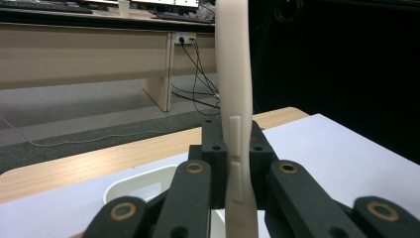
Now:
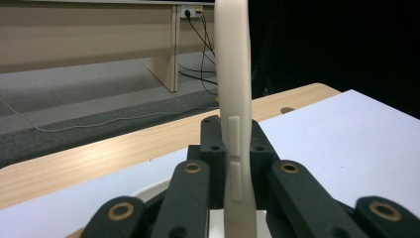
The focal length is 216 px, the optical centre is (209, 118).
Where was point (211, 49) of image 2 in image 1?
[202, 72]
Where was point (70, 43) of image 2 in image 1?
[71, 63]
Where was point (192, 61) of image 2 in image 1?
[185, 83]
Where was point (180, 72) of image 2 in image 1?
[174, 93]
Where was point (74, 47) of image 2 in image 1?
[74, 67]
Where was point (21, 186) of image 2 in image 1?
[23, 186]
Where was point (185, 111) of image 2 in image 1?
[176, 130]
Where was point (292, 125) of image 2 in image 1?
hidden
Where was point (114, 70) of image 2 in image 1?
[110, 89]
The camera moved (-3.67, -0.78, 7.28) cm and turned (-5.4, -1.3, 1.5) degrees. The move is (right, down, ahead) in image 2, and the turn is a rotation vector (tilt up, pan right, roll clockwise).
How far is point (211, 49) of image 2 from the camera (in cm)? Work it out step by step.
Same point in image 1: (202, 72)
Lens distortion: small
Without the rotation = (202, 72) rotated by (5.4, 1.3, -1.5) degrees = (205, 50)
Disparity in x = 205 - 211 = -6 px, too small to triangulate
Depth by eye ~ 169.1 cm
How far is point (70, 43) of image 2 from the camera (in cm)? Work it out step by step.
Same point in image 1: (71, 63)
Lens distortion: small
Without the rotation = (71, 63) rotated by (5.4, 1.3, -1.5) degrees = (72, 45)
Disparity in x = 72 - 70 = 2 px, too small to triangulate
Depth by eye ~ 120.7 cm
